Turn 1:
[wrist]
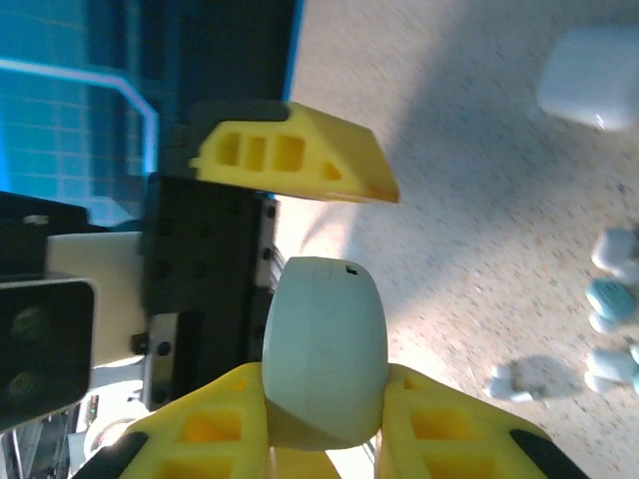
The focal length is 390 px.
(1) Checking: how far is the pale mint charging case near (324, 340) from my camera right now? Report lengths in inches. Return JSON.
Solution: {"value_in": 3.0}
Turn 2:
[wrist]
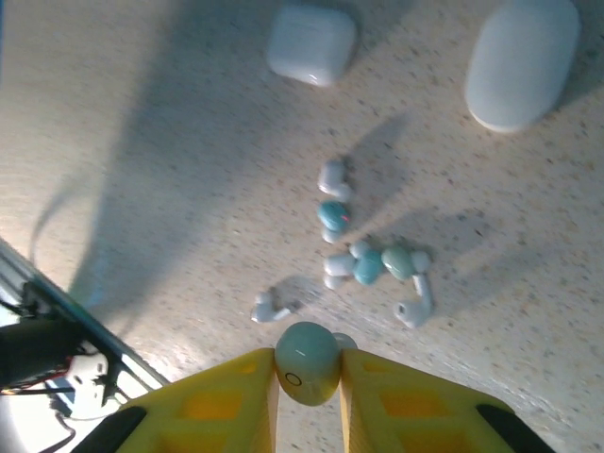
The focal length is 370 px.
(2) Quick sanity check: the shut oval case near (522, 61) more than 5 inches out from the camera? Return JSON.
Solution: {"value": true}
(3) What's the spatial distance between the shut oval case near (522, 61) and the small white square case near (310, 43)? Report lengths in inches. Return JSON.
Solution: {"value_in": 4.6}
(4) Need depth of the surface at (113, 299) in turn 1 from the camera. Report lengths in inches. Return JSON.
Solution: {"value_in": 5.8}
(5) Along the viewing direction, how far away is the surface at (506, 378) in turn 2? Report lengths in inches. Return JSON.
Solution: {"value_in": 7.7}
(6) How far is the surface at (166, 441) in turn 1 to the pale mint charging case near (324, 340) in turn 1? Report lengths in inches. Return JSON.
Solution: {"value_in": 1.3}
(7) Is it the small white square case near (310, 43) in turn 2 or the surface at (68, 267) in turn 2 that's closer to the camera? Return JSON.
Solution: {"value": "small white square case near (310, 43) in turn 2"}
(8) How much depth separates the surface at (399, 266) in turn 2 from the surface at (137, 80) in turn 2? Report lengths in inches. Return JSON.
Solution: {"value_in": 5.3}
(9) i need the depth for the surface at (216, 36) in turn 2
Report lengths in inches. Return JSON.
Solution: {"value_in": 11.4}
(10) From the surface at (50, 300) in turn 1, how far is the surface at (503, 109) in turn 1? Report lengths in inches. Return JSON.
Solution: {"value_in": 10.5}
